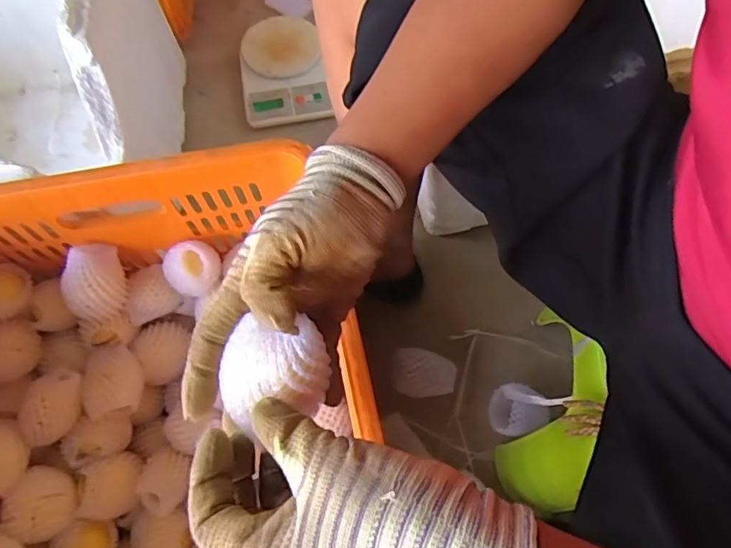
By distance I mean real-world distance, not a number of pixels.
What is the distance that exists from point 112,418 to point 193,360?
1.065ft

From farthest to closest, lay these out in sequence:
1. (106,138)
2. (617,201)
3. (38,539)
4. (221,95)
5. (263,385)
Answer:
1. (221,95)
2. (106,138)
3. (38,539)
4. (617,201)
5. (263,385)

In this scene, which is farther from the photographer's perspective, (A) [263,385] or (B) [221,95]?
(B) [221,95]

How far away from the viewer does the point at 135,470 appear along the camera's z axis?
55.7cm

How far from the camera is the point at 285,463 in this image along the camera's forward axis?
9.69 inches

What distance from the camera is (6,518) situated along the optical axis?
0.506m

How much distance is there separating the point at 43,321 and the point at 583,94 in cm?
57.0

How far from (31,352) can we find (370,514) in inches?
19.01

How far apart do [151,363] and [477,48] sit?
466 millimetres

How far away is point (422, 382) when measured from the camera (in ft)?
2.170

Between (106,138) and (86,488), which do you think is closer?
(86,488)

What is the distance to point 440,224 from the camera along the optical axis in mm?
715

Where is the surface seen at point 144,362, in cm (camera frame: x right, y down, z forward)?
(-23.6, 9.4, 57.1)

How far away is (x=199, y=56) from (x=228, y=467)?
2.789 ft

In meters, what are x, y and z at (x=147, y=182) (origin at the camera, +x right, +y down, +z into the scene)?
(-0.197, -0.084, 0.470)

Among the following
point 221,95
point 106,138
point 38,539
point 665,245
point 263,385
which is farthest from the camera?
point 221,95

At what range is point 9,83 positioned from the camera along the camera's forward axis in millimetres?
880

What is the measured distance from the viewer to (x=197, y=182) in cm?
48.4

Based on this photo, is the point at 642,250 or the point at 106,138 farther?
the point at 106,138

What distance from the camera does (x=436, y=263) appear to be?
28.65 inches

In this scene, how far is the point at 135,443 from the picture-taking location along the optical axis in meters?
0.589

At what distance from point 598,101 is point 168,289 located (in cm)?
46.3

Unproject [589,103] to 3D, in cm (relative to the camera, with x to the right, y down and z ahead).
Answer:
(16.6, -12.6, 36.4)
